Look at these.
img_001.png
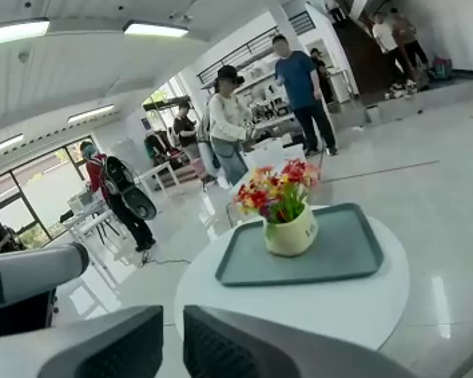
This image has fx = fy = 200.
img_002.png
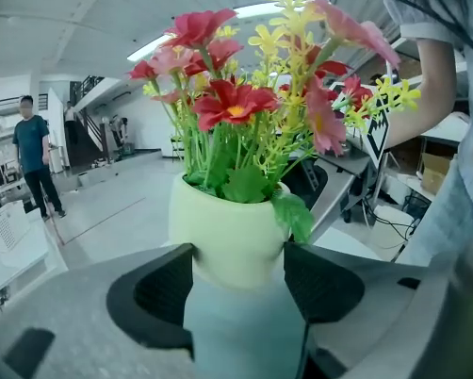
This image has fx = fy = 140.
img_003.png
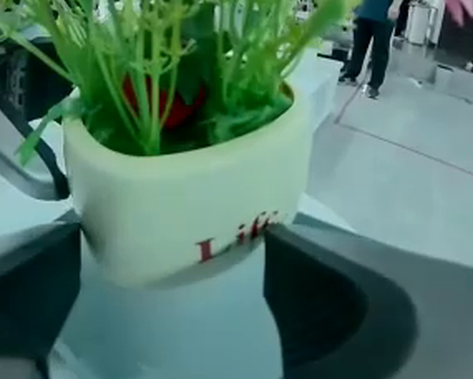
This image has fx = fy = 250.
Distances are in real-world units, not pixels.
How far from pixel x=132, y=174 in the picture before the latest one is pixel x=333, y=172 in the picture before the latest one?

396 centimetres

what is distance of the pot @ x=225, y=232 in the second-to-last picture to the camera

8 centimetres

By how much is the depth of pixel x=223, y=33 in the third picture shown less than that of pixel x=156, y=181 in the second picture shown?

253 centimetres

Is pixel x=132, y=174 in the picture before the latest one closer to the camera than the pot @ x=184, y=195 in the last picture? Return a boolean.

False

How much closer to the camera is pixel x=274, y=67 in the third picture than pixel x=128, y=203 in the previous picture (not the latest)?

171 centimetres

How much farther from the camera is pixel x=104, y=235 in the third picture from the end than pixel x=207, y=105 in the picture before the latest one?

303 centimetres

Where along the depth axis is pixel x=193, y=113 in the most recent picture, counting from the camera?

8 centimetres

